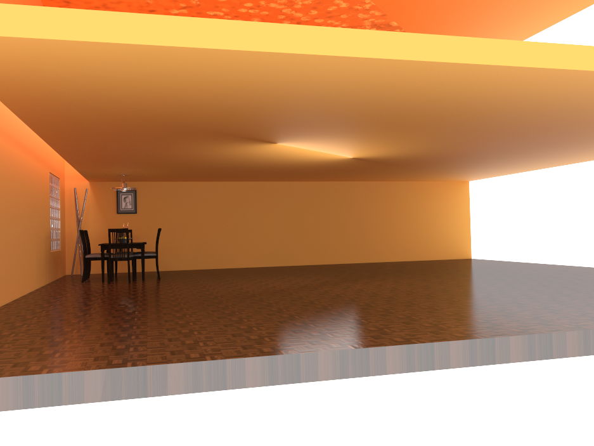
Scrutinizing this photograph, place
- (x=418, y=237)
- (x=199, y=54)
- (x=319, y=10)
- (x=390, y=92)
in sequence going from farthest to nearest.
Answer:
(x=418, y=237), (x=319, y=10), (x=390, y=92), (x=199, y=54)

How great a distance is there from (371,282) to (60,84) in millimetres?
4832

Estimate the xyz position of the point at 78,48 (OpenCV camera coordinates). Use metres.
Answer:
(-1.19, -0.95, 3.05)

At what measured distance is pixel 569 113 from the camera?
5162 millimetres

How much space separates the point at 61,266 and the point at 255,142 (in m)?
5.29

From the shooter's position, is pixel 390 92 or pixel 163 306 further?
pixel 163 306

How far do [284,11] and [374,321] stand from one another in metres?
6.26

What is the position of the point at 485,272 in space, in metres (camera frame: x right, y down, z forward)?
(2.88, 0.75, 8.58)

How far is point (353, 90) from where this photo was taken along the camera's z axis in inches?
162

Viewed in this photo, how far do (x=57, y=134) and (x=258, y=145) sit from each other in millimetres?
2192

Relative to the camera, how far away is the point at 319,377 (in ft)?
10.6

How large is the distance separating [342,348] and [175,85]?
6.82 ft

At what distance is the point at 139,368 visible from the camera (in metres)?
2.97

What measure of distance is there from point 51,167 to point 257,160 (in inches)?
136

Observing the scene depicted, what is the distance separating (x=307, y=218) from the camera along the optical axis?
37.9 ft

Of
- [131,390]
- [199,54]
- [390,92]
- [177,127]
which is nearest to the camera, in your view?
[131,390]

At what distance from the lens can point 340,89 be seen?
4.09 meters

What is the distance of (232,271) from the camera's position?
10247 mm

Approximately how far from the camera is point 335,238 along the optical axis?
38.3 feet

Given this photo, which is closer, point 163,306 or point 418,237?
point 163,306

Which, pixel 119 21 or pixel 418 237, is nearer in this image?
pixel 119 21

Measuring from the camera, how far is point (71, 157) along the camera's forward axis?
7.17 meters

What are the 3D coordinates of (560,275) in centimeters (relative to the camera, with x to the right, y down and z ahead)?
(362, 72, 774)
